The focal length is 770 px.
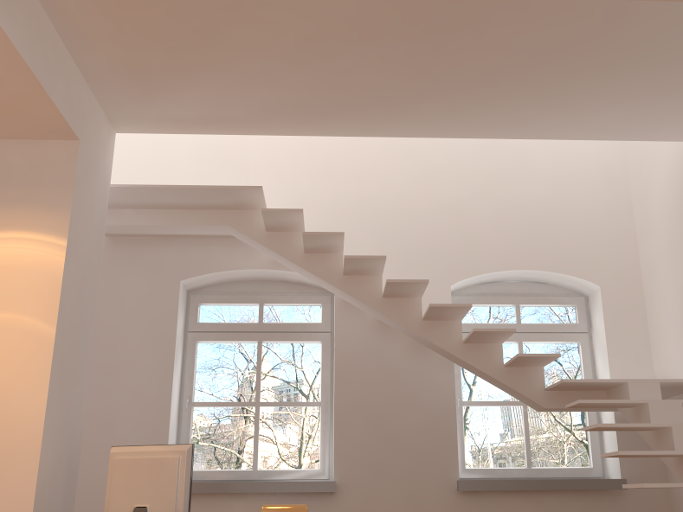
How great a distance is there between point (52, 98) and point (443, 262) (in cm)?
352

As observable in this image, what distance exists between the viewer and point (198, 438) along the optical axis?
820 cm

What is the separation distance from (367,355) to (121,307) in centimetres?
208

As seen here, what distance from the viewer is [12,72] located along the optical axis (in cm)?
404

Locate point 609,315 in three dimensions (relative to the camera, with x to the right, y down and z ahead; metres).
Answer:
(2.30, 0.51, 6.50)

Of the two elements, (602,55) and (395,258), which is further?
(395,258)

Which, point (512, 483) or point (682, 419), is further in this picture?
point (512, 483)

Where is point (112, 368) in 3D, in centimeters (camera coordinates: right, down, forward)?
(-185, 90, 631)

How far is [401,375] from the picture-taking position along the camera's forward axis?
632 cm

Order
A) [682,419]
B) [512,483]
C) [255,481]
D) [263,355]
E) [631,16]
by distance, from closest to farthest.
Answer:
[631,16]
[682,419]
[512,483]
[255,481]
[263,355]

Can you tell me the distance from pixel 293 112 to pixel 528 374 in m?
2.57

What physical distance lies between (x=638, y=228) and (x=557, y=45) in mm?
2794

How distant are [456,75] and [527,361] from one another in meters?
2.10

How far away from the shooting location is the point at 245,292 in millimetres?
6878

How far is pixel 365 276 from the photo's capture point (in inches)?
231

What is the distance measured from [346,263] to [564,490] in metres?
2.55

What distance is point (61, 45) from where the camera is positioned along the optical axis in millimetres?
4451

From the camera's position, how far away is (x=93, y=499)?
19.7 feet

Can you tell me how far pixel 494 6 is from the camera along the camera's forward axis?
4.10m

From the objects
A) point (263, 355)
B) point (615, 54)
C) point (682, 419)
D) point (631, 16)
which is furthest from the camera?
point (263, 355)

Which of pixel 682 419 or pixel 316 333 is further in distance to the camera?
pixel 316 333

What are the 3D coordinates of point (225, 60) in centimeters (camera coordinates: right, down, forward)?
(-70, -118, 465)

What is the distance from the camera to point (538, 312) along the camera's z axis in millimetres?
8655
